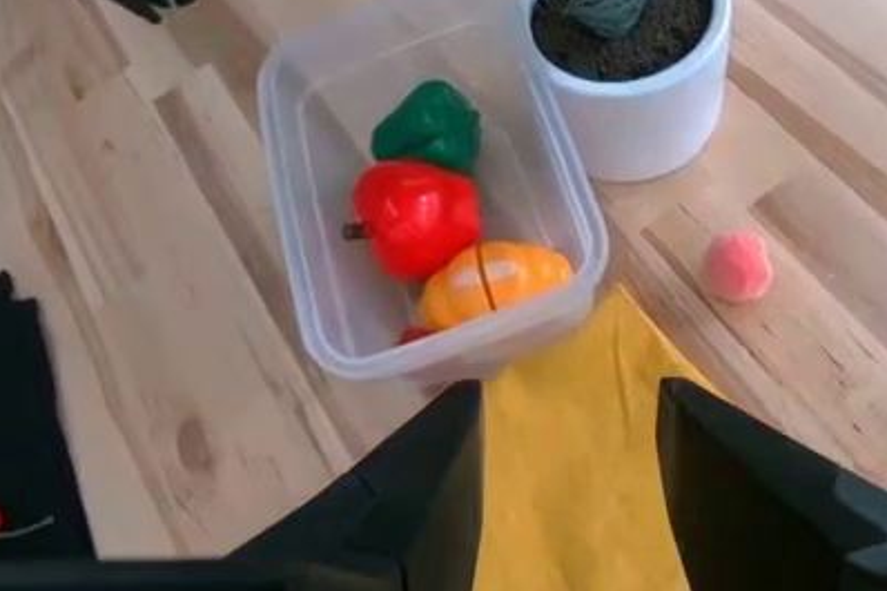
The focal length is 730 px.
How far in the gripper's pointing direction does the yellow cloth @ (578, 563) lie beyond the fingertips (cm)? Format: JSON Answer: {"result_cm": 14.3}
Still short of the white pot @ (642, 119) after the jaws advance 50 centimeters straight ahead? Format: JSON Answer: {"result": false}
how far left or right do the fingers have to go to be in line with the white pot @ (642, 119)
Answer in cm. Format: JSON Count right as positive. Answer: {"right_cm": 4.6}
